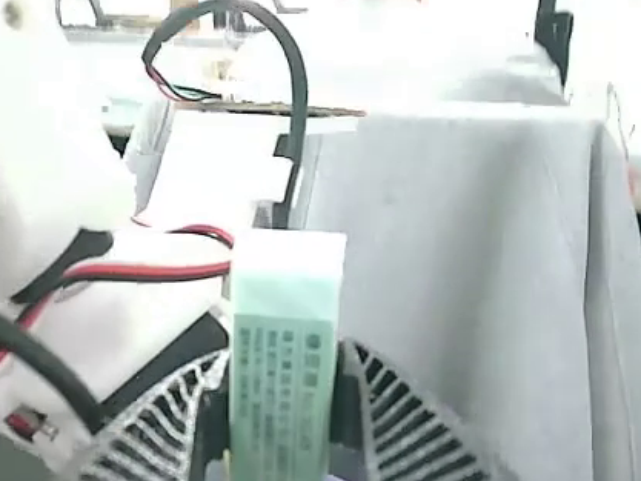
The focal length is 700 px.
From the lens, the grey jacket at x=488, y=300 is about 59.8 centimetres away.
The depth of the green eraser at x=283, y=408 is 12.2 centimetres.
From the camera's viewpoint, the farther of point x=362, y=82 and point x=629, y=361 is point x=362, y=82.
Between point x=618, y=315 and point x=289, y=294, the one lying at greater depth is point x=618, y=315.
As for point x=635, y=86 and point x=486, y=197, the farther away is point x=635, y=86.
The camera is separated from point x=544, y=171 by 57.1 centimetres.
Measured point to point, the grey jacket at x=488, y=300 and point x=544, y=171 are 11.8 centimetres apart.
